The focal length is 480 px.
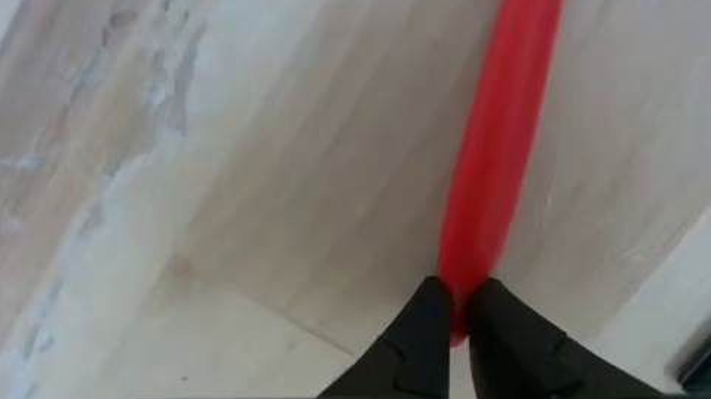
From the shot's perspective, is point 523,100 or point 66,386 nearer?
point 523,100

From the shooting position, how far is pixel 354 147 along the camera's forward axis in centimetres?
8.6

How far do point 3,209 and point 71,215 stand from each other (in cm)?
1.3

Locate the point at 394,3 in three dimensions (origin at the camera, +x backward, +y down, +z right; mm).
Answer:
(-81, -33, 7)

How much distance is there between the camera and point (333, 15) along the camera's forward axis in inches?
3.25

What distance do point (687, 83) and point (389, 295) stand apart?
0.065 meters

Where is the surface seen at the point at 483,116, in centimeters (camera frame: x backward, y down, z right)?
(-8.1, -1.4, 2.2)

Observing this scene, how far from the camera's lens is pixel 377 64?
0.083 meters

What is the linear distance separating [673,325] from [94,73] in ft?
0.381

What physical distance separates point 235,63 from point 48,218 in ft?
0.152

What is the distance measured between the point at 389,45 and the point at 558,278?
0.052 m

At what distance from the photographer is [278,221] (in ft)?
0.297

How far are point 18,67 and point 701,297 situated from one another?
0.131m

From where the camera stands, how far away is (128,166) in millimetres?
92

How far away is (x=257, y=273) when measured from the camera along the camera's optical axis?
0.093 meters

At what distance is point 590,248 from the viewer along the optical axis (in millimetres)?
85

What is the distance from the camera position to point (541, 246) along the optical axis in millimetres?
86

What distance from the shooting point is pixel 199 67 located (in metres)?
0.087

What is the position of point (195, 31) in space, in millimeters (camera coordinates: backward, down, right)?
(-86, -29, -27)
